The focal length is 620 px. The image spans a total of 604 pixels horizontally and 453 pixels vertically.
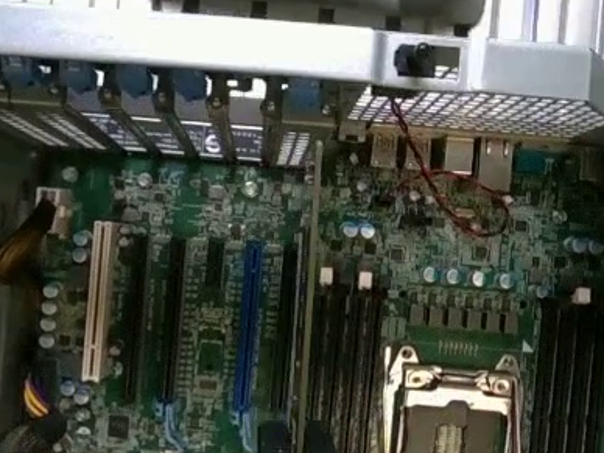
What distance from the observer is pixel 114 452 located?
12.75 inches

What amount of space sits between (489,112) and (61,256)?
0.745ft

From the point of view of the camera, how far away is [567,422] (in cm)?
34.2

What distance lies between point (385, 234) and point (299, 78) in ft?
0.486

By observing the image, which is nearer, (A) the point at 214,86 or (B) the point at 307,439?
(B) the point at 307,439

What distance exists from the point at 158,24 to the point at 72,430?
9.31 inches

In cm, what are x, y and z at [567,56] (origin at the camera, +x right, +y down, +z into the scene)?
(8.0, -5.1, 19.7)

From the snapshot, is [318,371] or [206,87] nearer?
[206,87]

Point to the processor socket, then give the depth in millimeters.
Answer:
[447,424], 336 millimeters

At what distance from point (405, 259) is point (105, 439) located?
0.635 ft

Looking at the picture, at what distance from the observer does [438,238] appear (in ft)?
1.128

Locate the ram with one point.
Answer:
[304, 290]

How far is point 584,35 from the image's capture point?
37.6cm

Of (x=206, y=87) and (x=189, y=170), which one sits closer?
(x=206, y=87)

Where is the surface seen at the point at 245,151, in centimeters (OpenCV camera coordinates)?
(-2.9, -3.7, 30.8)

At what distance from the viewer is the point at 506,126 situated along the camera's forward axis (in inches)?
11.22

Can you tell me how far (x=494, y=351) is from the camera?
0.342 m

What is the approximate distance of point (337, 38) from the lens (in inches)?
7.51

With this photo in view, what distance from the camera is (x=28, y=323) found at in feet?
1.050
